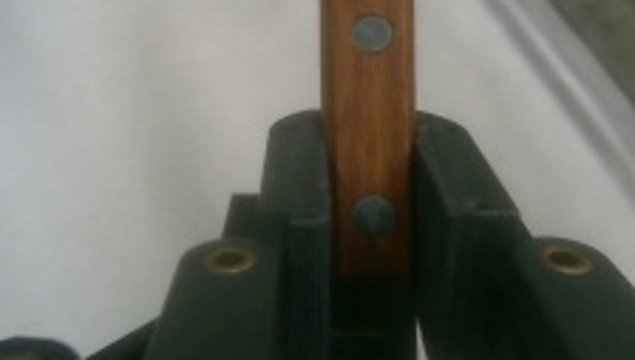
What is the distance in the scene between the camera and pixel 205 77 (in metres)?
0.196

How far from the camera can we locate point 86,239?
17.1 cm

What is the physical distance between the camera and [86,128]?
18.3 cm

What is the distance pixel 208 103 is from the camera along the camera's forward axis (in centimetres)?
19.2

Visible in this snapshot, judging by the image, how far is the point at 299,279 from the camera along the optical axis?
0.247ft

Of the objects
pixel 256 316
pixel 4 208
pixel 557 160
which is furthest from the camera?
pixel 557 160

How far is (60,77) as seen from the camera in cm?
18.9

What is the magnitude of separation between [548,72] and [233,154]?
115 millimetres

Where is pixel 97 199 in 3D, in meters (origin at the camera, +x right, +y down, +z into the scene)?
(-0.063, 0.005, 0.176)

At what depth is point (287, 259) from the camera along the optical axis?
75 millimetres

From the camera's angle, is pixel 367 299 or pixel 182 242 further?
pixel 182 242

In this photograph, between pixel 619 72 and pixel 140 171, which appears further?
pixel 619 72

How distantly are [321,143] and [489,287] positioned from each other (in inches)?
1.29

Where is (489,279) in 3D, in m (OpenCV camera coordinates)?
(0.021, 0.012, 0.076)

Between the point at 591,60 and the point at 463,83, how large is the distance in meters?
0.050

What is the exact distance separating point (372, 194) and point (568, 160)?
13.5 centimetres

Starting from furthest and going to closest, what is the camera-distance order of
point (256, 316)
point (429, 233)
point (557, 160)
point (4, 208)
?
point (557, 160), point (4, 208), point (429, 233), point (256, 316)

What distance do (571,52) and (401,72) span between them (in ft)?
0.510

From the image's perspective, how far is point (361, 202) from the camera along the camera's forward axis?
0.090 metres

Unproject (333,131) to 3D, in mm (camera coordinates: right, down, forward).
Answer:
(2, -7, 91)

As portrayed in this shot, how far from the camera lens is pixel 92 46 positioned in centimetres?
19.4

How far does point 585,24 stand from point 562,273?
0.568 feet

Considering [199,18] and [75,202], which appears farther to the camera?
[199,18]
